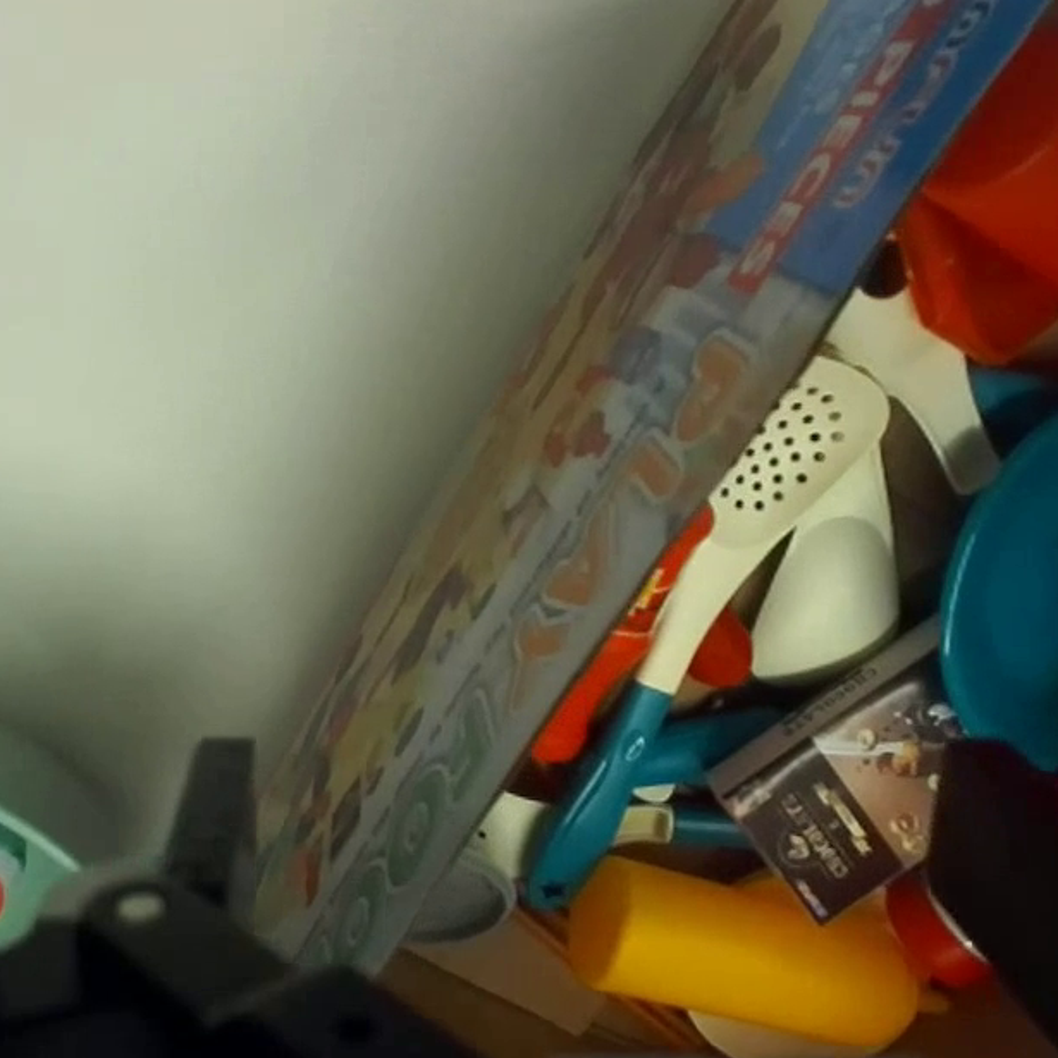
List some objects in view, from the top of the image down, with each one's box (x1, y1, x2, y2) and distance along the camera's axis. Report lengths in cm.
1. toy box: [234, 0, 1046, 967]; 19.4 cm
2. white slotted spoon: [525, 358, 889, 907]; 30.2 cm
3. yellow plastic bottle: [568, 857, 922, 1049]; 33.3 cm

